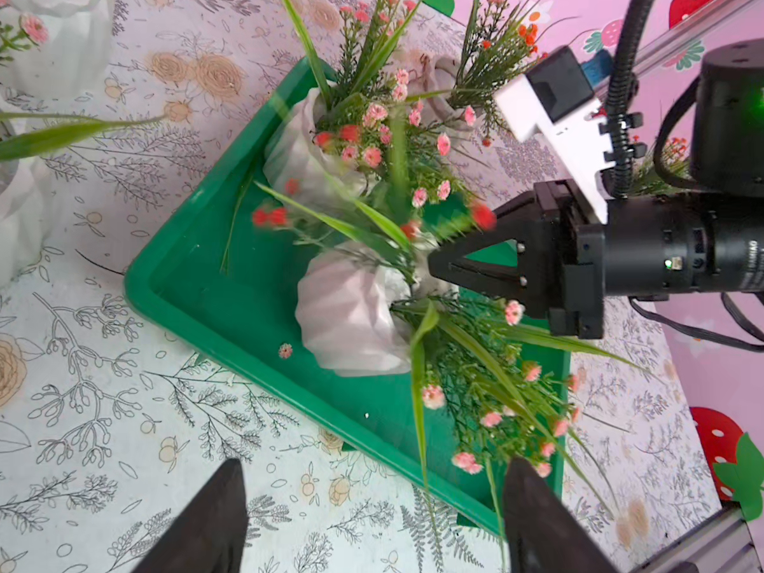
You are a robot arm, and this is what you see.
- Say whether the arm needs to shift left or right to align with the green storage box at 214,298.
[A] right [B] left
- [B] left
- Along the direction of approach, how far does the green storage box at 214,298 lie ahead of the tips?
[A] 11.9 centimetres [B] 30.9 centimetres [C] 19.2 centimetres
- [C] 19.2 centimetres
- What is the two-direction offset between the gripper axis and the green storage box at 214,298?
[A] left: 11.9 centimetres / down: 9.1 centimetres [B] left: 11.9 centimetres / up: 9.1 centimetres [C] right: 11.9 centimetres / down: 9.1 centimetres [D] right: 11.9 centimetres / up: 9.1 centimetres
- [A] left: 11.9 centimetres / down: 9.1 centimetres
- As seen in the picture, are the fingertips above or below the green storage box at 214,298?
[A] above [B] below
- [B] below
